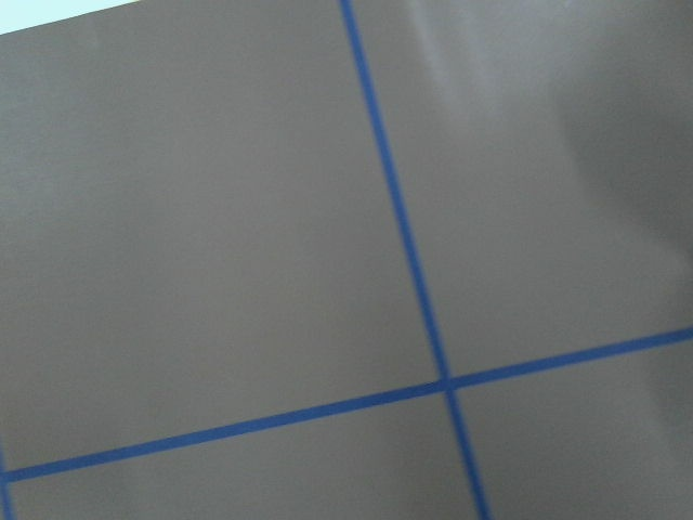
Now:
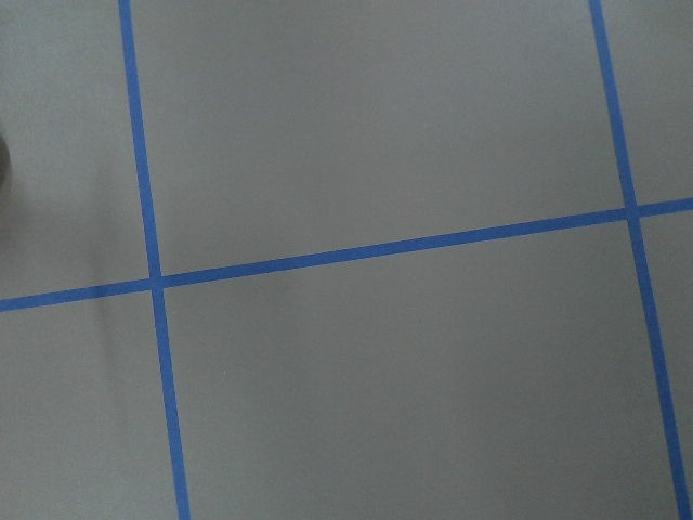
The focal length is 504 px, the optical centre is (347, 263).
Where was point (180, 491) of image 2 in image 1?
out of view
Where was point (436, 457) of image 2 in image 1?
out of view
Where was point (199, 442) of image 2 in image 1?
out of view
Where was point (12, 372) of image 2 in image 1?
out of view
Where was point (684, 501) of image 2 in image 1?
out of view
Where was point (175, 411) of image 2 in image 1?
out of view
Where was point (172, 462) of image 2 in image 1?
out of view
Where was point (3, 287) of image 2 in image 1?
out of view
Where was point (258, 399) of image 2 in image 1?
out of view
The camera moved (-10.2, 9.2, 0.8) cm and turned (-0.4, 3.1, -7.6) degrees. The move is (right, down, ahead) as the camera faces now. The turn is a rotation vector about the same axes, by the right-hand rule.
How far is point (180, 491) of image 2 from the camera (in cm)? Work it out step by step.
In image 1: out of view, so can't triangulate
Depth by eye ≈ 41.2 cm
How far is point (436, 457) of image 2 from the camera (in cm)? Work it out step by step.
In image 1: out of view, so can't triangulate
Depth by eye ≈ 41.0 cm
